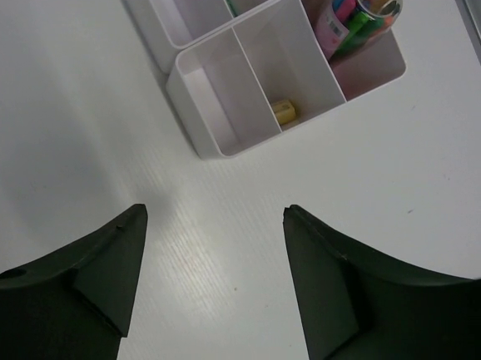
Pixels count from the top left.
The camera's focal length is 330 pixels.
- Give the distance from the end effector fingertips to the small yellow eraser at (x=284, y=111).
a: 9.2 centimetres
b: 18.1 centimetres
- b
